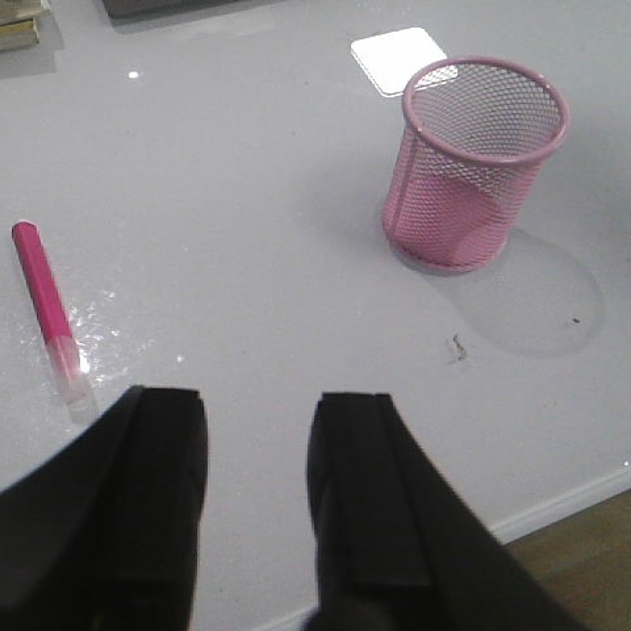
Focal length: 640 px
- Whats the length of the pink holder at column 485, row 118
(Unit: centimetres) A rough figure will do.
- 12 cm
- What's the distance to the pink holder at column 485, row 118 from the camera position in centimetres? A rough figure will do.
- 39 cm
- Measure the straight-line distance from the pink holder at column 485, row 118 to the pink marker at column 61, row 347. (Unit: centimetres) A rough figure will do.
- 28 cm
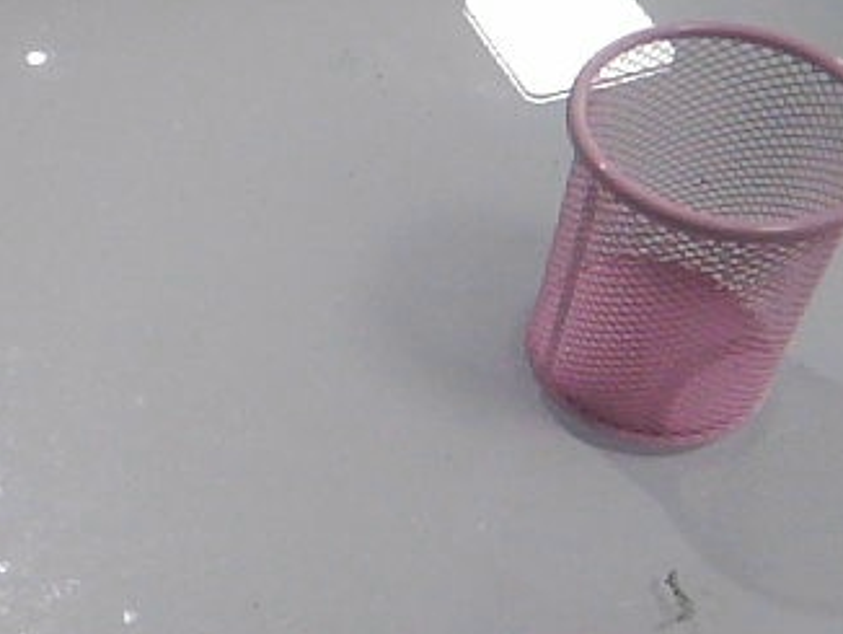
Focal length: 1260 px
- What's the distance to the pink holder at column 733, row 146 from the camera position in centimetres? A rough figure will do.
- 39 cm
